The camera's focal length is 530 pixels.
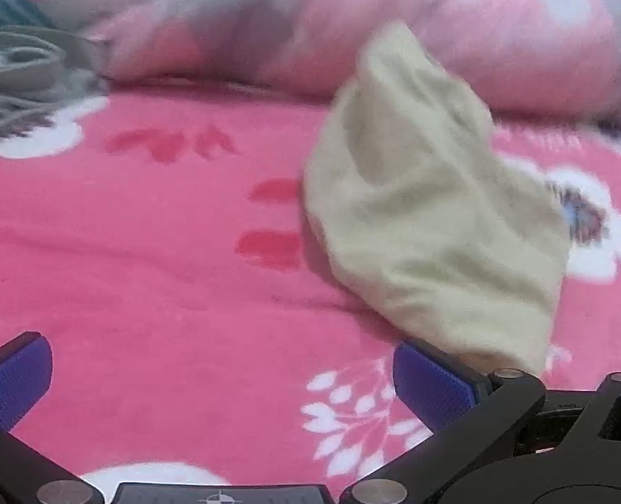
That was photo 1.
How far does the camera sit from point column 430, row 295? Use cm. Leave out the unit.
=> 30.8
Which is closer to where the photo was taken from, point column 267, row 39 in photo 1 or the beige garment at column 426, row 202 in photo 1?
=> beige garment at column 426, row 202 in photo 1
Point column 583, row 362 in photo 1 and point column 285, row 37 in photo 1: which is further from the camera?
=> point column 285, row 37 in photo 1
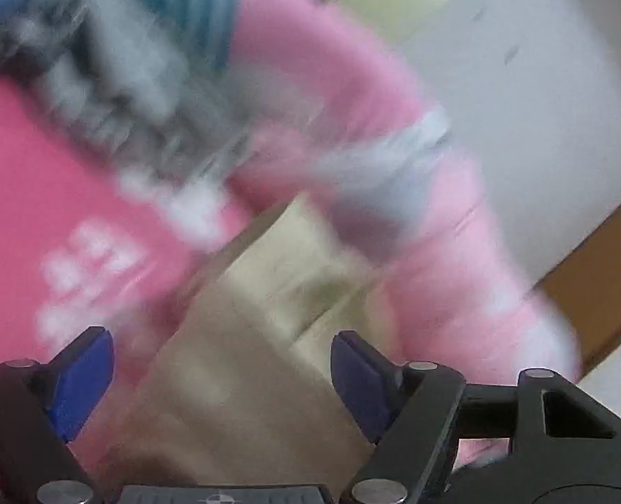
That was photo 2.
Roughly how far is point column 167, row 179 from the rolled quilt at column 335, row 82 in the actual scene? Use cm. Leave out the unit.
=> 25.3
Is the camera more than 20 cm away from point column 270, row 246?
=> Yep
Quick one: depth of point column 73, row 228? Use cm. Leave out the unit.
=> 25.5
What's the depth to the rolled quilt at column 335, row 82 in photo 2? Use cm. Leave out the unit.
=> 61.1
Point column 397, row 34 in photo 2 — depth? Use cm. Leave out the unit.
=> 211.7
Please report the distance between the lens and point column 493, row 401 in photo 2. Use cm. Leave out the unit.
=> 9.5
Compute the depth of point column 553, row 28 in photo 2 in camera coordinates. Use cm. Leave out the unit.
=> 252.3
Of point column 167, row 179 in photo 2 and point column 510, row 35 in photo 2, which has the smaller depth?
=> point column 167, row 179 in photo 2
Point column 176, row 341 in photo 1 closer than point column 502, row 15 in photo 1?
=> Yep
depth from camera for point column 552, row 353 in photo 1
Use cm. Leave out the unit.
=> 32.8
